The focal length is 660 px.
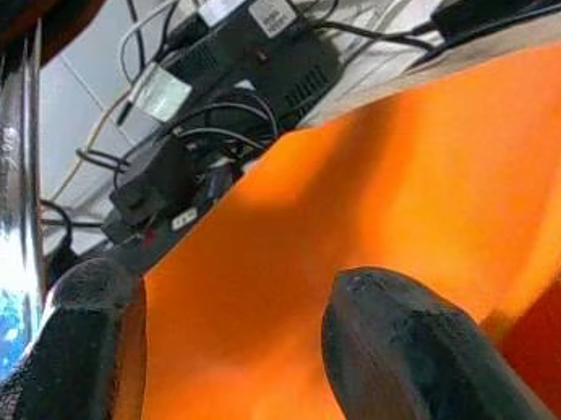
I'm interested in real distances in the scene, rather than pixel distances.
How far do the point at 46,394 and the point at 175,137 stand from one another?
0.466 metres

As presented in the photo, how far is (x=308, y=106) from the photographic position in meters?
0.586

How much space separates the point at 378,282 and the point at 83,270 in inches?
1.77

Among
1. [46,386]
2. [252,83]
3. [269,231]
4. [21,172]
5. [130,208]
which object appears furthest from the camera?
[252,83]

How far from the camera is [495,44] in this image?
1.309 feet

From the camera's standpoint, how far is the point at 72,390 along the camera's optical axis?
0.063 meters

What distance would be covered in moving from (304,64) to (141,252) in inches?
9.07

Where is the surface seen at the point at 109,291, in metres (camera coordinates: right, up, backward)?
(-0.024, -0.011, -0.088)

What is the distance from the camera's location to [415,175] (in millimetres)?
234

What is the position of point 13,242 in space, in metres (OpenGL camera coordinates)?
(-0.049, -0.006, -0.113)

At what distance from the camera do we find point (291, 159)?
0.882ft

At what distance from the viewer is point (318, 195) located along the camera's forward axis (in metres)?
0.262

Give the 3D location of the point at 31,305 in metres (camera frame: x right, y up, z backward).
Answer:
(-0.046, -0.018, -0.113)

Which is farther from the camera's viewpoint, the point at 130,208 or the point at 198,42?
the point at 198,42

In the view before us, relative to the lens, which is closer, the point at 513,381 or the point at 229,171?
the point at 513,381

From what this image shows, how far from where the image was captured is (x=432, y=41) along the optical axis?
500 millimetres

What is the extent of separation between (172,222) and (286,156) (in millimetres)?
241

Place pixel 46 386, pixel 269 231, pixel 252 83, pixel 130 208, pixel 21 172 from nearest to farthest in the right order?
pixel 46 386 < pixel 21 172 < pixel 269 231 < pixel 130 208 < pixel 252 83

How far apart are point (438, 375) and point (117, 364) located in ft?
0.112

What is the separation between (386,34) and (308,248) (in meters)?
0.325

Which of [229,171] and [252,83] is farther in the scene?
[252,83]

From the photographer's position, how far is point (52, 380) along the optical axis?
0.064 metres

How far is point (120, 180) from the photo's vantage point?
1.610 ft
